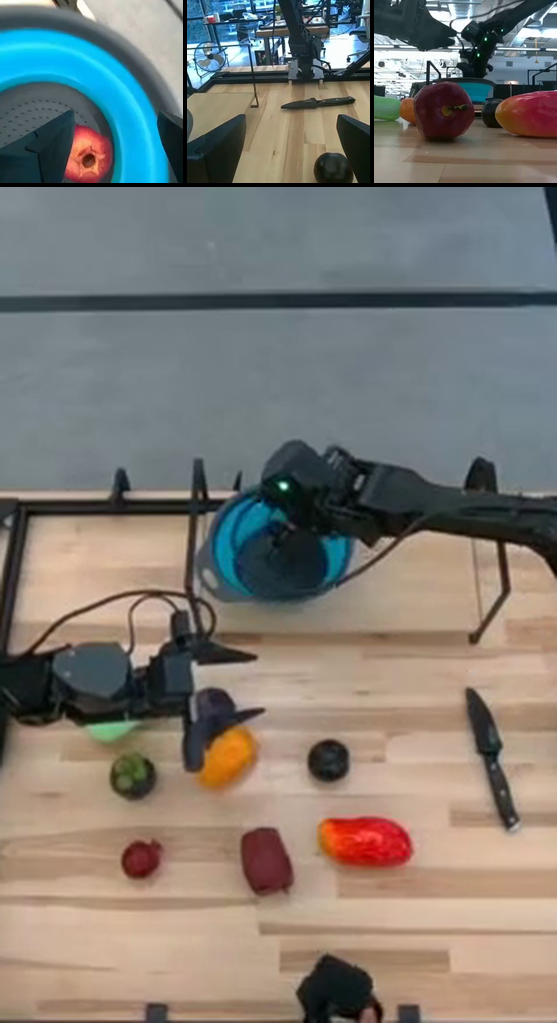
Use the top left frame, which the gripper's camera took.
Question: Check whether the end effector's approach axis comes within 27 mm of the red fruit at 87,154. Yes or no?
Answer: No

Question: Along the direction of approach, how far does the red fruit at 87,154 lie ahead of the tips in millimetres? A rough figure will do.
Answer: About 31 mm

